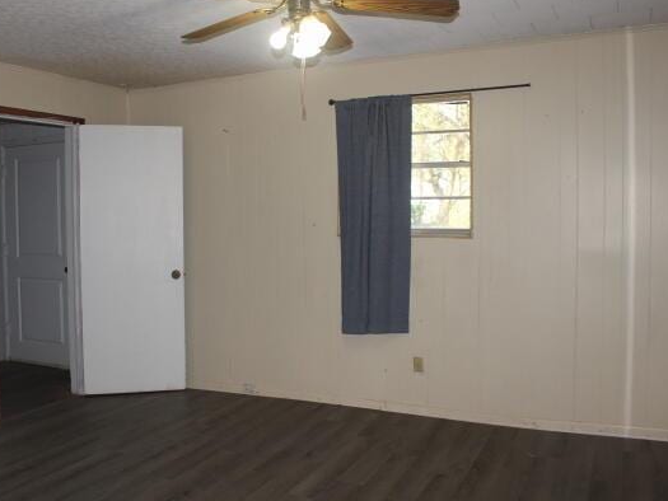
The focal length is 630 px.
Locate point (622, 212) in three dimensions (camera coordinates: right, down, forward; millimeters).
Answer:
(1730, -226, 3856)

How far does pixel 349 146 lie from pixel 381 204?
1.55 feet

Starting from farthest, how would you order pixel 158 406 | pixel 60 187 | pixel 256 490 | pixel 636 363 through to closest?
pixel 60 187
pixel 158 406
pixel 636 363
pixel 256 490

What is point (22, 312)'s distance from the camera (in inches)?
232

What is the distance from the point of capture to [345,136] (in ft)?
14.5

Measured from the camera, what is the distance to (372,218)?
4326 mm

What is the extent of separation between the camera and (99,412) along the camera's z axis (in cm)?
441

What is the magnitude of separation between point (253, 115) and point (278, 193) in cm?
65

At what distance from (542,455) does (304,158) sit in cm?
252

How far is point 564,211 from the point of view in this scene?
3984mm

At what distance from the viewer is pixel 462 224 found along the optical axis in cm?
425

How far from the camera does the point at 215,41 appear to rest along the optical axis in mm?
3874

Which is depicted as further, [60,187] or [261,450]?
[60,187]

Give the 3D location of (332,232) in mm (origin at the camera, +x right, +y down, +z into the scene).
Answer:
(-11, -134, 4565)

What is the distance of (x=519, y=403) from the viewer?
4.11m

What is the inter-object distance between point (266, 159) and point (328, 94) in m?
0.68

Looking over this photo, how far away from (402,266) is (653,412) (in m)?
1.73

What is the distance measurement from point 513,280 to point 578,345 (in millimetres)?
548

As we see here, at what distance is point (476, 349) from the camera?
4202 millimetres

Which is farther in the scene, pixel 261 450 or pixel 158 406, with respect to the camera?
pixel 158 406

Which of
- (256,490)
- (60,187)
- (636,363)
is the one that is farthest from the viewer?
(60,187)

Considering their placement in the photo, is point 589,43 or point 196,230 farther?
point 196,230

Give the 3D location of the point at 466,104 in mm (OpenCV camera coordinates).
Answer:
(879, -971, 4226)
